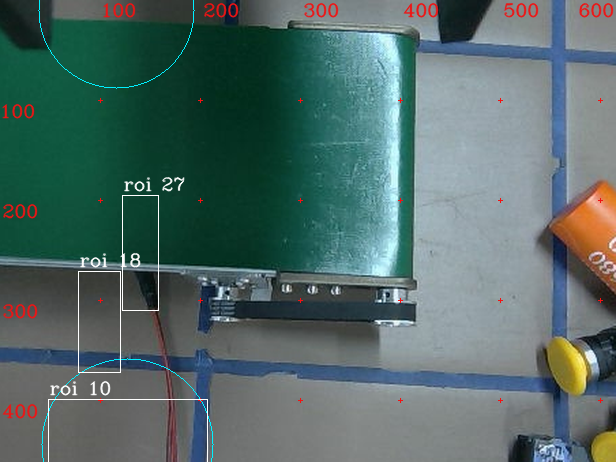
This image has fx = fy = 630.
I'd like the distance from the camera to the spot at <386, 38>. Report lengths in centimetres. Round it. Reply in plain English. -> Looks like 39 cm.
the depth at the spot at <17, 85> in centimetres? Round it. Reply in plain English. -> Maybe 38 cm.
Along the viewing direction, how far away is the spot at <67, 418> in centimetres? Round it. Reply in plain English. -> It's 41 cm away.
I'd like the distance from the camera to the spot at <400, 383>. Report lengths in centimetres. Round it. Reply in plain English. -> The depth is 42 cm.
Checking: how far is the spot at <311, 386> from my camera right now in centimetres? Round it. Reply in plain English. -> Approximately 41 cm.
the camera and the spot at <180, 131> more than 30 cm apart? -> yes
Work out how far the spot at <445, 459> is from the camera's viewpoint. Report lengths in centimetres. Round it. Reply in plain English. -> 41 cm.
